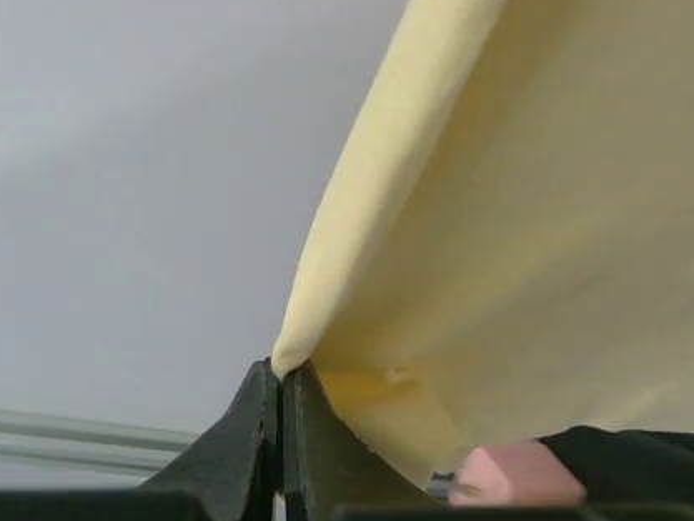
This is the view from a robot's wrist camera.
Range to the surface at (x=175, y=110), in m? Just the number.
0.343
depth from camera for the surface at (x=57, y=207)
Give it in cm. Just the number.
37.8
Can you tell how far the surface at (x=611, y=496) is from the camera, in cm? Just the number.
42.7
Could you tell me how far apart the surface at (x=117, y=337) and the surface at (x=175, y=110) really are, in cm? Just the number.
18.9
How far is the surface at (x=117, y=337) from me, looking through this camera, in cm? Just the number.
45.3
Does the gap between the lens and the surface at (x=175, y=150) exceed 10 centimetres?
yes
